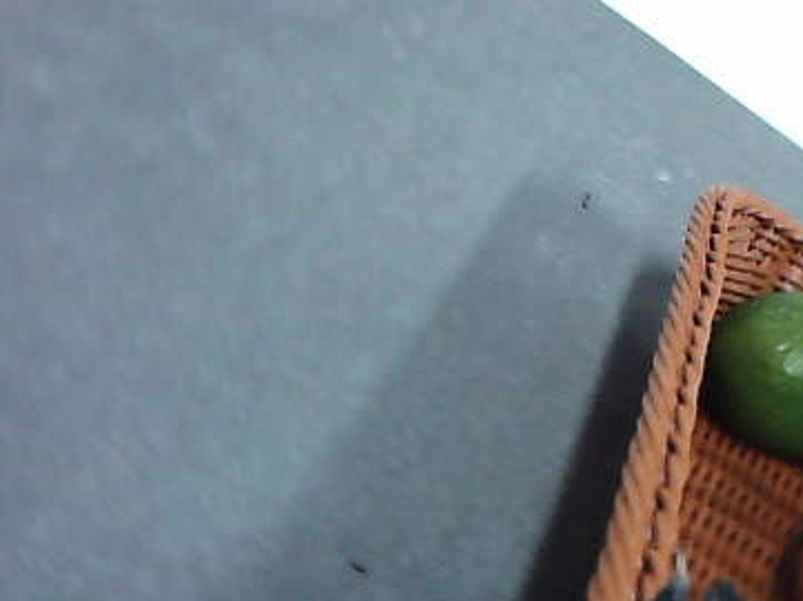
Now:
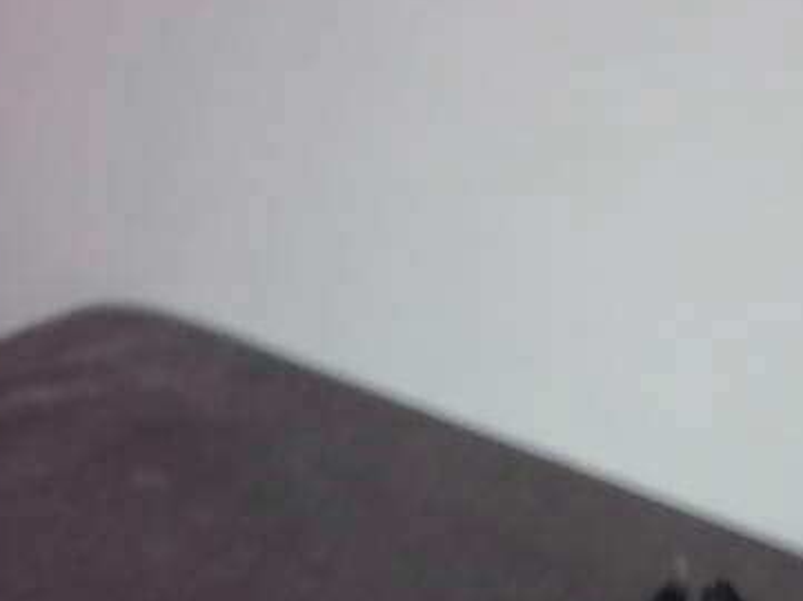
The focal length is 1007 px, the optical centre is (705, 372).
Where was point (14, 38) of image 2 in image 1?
out of view
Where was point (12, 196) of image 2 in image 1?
out of view
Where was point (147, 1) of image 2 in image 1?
out of view
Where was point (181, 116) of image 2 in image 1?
out of view
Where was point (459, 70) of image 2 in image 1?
out of view
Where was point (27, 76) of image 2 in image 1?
out of view
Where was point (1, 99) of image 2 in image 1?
out of view
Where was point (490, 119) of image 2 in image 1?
out of view
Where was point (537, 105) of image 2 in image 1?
out of view
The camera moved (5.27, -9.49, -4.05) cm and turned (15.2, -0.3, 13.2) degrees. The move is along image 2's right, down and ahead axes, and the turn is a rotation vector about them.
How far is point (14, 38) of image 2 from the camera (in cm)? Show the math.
In image 1: out of view, so can't triangulate
Estimated depth ≈ 68.8 cm
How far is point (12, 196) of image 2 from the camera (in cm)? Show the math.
In image 1: out of view, so can't triangulate
Estimated depth ≈ 72.2 cm
